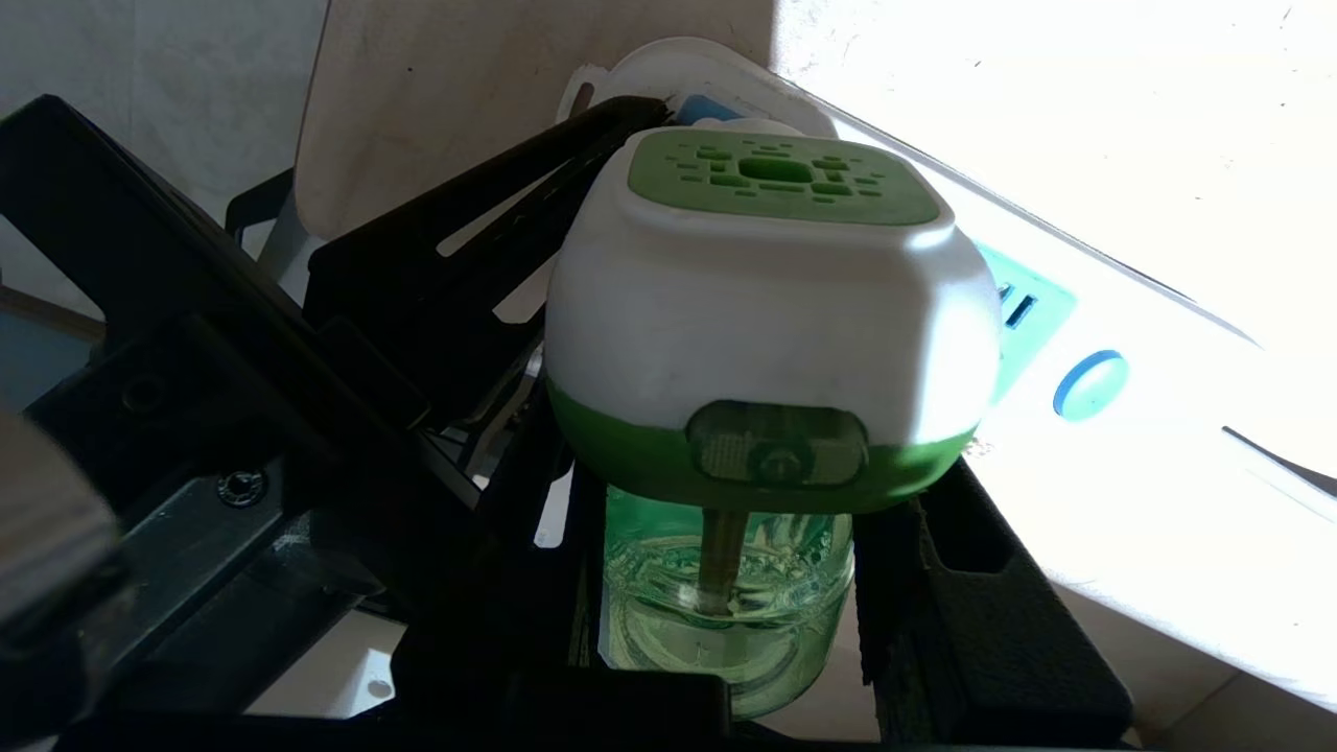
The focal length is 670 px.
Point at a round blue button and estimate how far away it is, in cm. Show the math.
Position in the image: (1093, 383)
Edge pixels: (1060, 416), (1121, 355)
Size in the image = sqrt((1121 - 1060)**2 + (416 - 355)**2) = 86 px
Real size ~ 2.1 cm
Distance = focal length * real size / size in the image = 670 * 2.1 / 86 = 16.4 cm
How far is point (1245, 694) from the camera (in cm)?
121.2
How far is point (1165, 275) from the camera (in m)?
0.17
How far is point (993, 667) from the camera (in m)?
0.07
